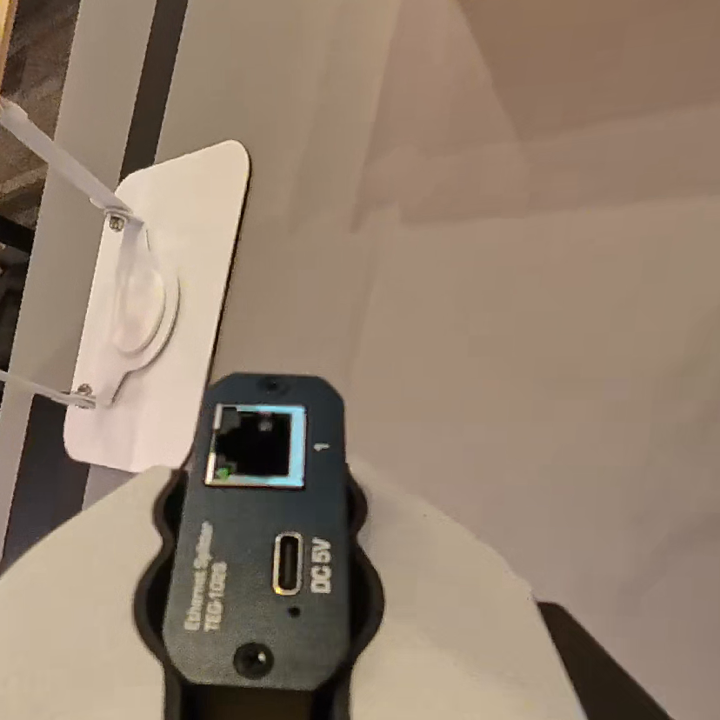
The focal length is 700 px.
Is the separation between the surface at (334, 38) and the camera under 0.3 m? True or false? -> False.
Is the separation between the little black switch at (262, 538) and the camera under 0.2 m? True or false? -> True.
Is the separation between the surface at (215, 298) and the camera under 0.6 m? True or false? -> True.
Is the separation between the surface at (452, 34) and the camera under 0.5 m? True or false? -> True.
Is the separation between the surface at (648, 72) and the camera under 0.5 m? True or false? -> True.
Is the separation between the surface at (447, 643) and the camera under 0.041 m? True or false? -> False.
